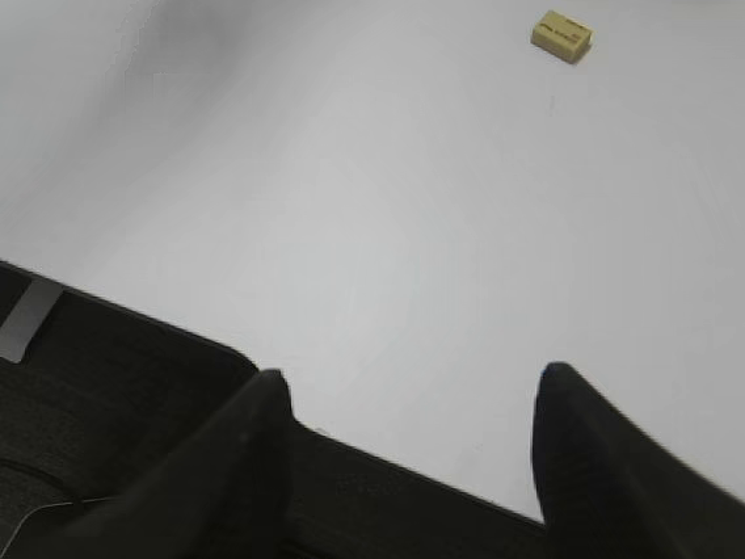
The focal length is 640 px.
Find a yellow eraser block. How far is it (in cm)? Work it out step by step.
Pixel: (558, 36)
Edges: (536, 24), (585, 48)
Span in pixels = sqrt((585 - 536)**2 + (48 - 24)**2) = 55 px
Real span ~ 3.4 cm
Depth = focal length * real span / span in pixels = 640 * 3.4 / 55 = 39.6 cm
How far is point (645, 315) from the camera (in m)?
0.331
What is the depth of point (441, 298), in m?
0.338
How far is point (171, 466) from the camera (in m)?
0.085
